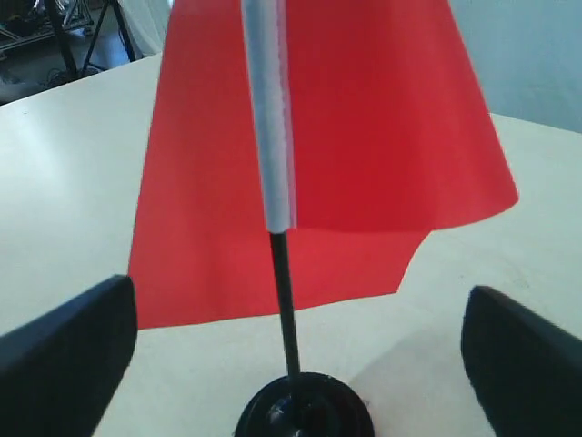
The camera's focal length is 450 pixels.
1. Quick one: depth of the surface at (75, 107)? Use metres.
0.592
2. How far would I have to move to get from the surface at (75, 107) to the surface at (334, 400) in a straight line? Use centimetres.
53.4
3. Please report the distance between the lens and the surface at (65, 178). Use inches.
17.4
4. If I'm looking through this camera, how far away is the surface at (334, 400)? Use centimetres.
20.4
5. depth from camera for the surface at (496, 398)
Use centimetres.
6.6
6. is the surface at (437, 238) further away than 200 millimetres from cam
yes
